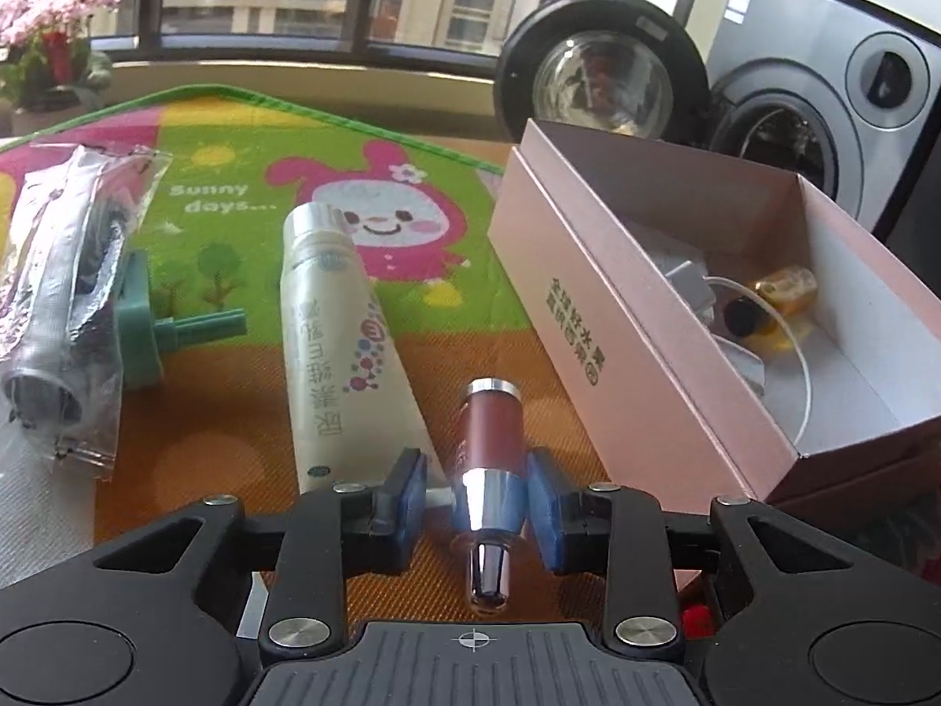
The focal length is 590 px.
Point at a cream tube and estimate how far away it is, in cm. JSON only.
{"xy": [354, 409], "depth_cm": 17.2}
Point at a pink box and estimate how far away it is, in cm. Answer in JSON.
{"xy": [909, 391], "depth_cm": 25.1}
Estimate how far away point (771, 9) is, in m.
1.02
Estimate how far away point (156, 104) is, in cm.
33.8
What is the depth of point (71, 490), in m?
0.14
